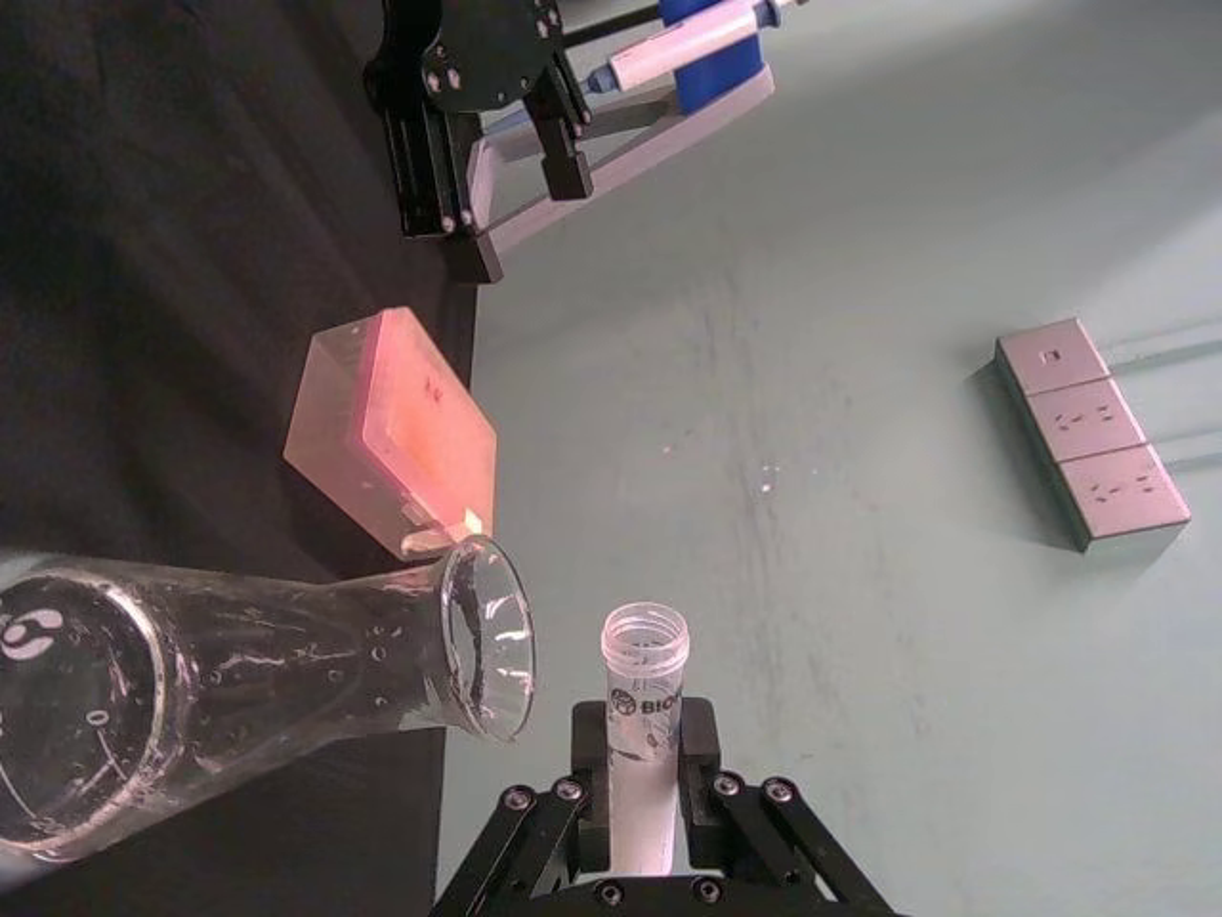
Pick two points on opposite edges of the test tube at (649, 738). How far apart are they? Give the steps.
True size ≈ 1.4 cm
Edges: (606, 738), (678, 738)
Apparent size = 678 - 606 = 72 px
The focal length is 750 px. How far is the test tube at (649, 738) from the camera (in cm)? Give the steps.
Depth = focal length · true size / apparent size = 750 · 1.4 / 72 = 14.6 cm
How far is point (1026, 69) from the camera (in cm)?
106.9
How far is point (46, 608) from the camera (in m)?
0.16
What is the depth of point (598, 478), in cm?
91.4
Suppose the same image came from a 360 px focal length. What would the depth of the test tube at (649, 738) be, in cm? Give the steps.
Depth = focal length · true size / apparent size = 360 · 1.4 / 72 = 7.0 cm
